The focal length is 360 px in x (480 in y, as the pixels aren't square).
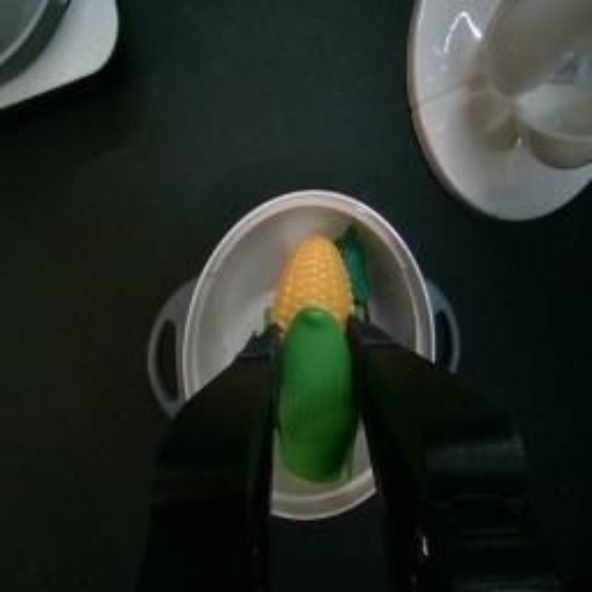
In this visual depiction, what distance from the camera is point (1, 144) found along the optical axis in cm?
19.2

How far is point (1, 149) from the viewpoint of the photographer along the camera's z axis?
19.2cm

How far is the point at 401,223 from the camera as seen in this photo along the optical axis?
0.215 m

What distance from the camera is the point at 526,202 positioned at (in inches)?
8.36

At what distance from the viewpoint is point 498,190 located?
0.691ft

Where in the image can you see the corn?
[315,348]

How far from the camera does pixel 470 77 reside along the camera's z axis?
202 mm

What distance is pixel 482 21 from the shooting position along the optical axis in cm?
20.0

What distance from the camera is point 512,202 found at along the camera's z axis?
0.212 meters
